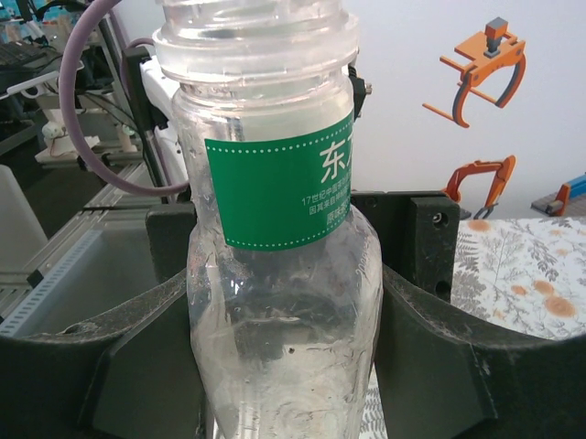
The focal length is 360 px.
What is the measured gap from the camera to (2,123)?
6.174ft

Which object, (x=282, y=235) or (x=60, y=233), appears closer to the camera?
(x=282, y=235)

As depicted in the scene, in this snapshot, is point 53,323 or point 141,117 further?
point 53,323

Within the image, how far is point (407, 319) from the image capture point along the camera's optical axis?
0.09m

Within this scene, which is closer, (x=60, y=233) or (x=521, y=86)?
(x=521, y=86)

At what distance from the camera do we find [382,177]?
30.66 inches

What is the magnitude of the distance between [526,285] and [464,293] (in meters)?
0.10

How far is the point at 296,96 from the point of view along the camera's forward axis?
0.252 ft

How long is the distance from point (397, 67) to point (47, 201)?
43.57 inches

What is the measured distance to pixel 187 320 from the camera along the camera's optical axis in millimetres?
105

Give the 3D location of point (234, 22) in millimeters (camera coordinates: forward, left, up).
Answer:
(72, 12, 39)

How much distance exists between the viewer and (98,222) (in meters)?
0.91

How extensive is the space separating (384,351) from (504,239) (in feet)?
2.20

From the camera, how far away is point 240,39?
2.87 inches

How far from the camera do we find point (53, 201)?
112.2cm

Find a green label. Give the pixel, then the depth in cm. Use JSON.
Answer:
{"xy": [275, 187], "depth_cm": 8.3}

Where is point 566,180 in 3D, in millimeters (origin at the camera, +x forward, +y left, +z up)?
(736, -560, 77)

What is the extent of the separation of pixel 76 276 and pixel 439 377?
827 mm
